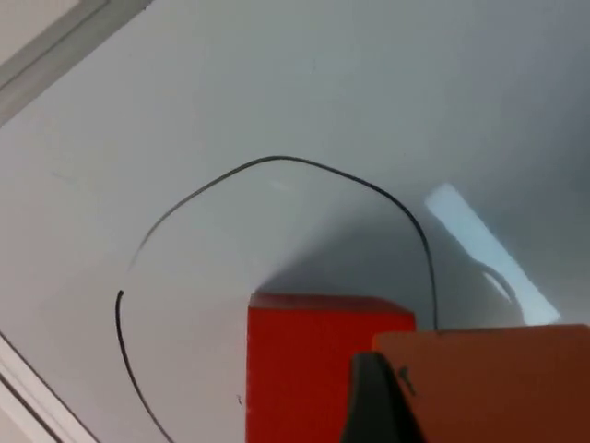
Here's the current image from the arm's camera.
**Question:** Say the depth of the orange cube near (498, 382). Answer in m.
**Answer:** About 0.105 m.

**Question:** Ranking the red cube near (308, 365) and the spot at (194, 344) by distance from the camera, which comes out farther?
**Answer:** The spot at (194, 344) is further away.

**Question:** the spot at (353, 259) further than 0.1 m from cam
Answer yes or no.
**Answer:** yes

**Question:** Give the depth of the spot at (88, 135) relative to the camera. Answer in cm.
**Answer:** Roughly 22.1 cm.

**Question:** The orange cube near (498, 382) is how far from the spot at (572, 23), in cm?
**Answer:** 19.1 cm or so.

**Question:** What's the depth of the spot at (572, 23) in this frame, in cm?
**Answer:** Somewhere near 23.7 cm.

